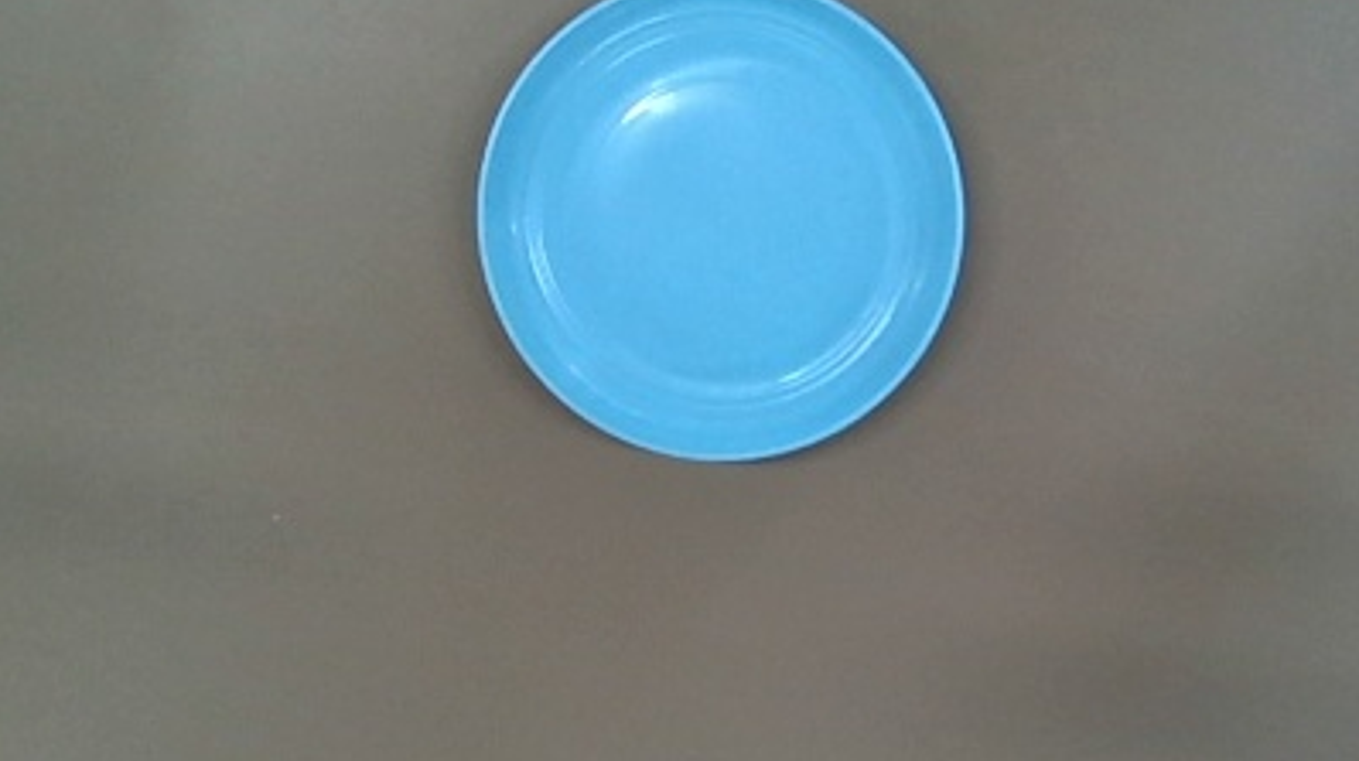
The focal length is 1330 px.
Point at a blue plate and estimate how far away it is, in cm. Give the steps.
Location: (722, 216)
Edges: (476, 218), (964, 218)
Span in the image = 964 − 476 = 488 px
Physical span ≈ 20.1 cm
Distance from the camera = focal length × physical span / span in the image = 1330 × 20.1 / 488 = 54.8 cm
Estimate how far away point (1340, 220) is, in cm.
55.4
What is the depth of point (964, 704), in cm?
59.9
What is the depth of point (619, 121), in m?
0.552
